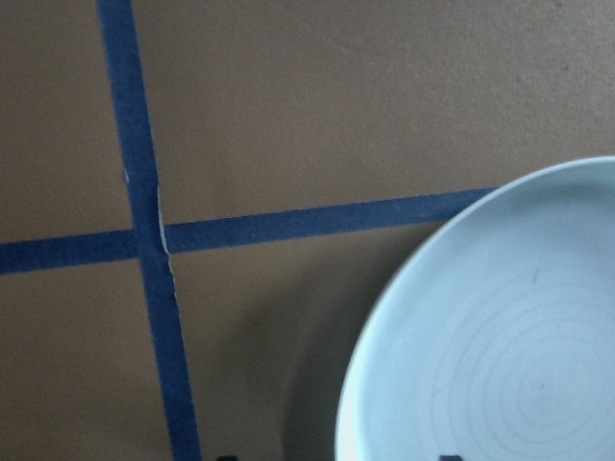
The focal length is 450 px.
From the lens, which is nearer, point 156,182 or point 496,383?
point 156,182

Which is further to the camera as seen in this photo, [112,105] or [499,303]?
[499,303]

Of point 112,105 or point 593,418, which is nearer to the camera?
point 112,105

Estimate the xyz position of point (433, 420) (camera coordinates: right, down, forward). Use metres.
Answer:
(0.049, 0.070, 0.175)

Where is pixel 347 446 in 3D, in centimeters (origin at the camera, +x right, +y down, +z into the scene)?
(1.5, 7.6, 16.5)

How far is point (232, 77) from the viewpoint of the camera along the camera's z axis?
0.484 ft

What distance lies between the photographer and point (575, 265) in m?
0.17

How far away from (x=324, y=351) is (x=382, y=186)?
2.52 inches

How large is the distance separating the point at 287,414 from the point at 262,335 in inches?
1.29

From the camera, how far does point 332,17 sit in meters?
0.15

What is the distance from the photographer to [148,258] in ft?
0.50

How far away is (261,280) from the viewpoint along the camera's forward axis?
0.524ft

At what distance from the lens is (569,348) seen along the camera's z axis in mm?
180

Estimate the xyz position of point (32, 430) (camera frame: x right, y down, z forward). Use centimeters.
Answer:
(-9.4, 6.6, 15.4)

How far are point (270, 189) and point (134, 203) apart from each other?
45 millimetres

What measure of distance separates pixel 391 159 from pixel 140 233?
0.09 metres

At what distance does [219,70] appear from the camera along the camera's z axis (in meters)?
0.15

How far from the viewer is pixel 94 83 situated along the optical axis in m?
0.14

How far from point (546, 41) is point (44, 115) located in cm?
17.3

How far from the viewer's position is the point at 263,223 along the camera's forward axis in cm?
15.7

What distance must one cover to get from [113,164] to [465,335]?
139 millimetres
